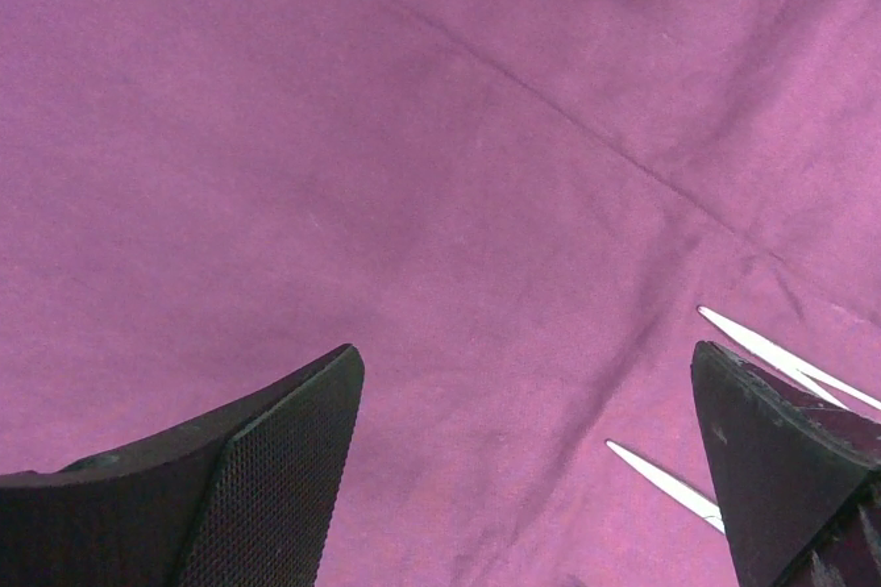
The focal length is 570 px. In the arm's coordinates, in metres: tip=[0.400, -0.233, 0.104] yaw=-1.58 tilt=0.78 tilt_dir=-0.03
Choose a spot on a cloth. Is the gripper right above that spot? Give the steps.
Cloth: at (449, 167)
Spot straight below the gripper: (523, 312)
Offset right in the picture ≈ -0.030 m
Offset up in the picture ≈ 0.057 m
Picture right, in the arm's axes = (cos(yaw), sin(yaw)) = (cos(-1.58), sin(-1.58)) = (-0.009, -1.000)
Picture up, in the arm's axes = (-sin(yaw), cos(yaw)) = (1.000, -0.009)
Move = offset right * picture right + offset up * picture up = -0.030 * (-0.009, -1.000) + 0.057 * (1.000, -0.009) = (0.057, 0.029) m
New position = tip + move = (0.400, -0.233) + (0.057, 0.029) = (0.457, -0.204) m
Distance to move = sqrt(0.057^2 + 0.029^2) = 0.064 m
Lined up (within 0.02 m)? 0.064 >= 0.02, so no
